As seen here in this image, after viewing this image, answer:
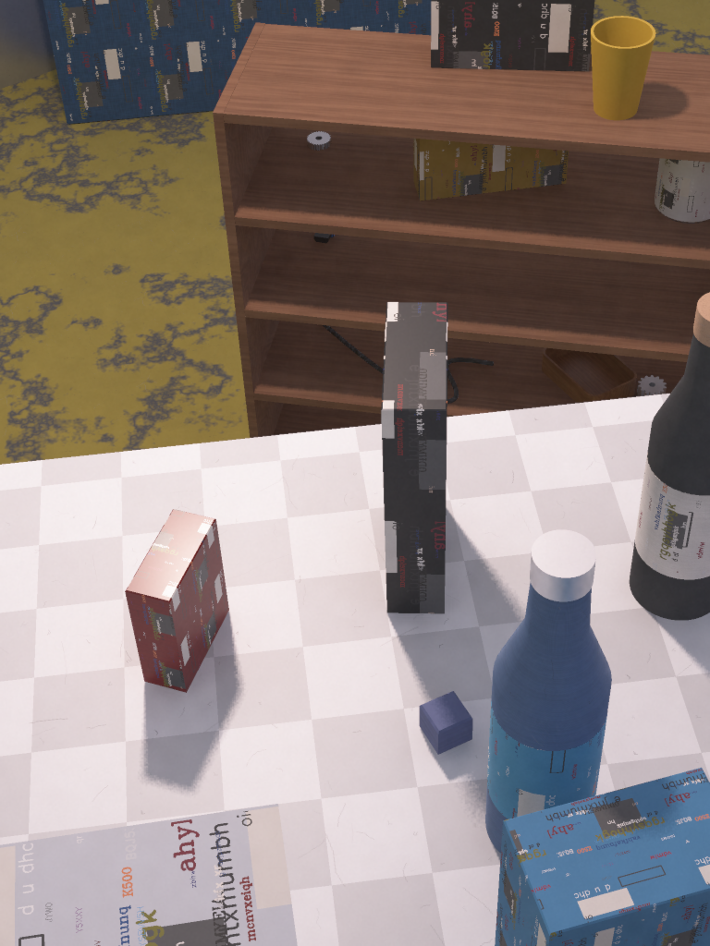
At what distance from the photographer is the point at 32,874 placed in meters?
0.86

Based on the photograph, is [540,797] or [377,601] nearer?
[540,797]

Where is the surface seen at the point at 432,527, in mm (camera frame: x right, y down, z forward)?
(47, 33, 923)

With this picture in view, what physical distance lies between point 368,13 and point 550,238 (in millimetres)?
1265

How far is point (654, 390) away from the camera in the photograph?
6.100ft

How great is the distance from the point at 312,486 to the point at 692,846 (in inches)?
17.84

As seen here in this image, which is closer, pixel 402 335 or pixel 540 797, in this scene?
pixel 540 797

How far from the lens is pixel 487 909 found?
2.740 feet

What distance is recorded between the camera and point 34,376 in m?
2.37

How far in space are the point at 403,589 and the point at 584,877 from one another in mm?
318

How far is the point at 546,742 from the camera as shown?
765 millimetres

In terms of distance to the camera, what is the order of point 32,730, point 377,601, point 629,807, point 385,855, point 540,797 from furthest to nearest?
point 377,601
point 32,730
point 385,855
point 540,797
point 629,807

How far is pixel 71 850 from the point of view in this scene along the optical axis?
2.852 feet

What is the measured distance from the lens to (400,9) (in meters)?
2.78

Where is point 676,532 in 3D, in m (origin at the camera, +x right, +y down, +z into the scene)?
(0.193, 0.036, 0.917)

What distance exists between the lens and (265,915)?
83.6 cm

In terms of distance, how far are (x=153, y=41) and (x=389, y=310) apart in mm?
2011
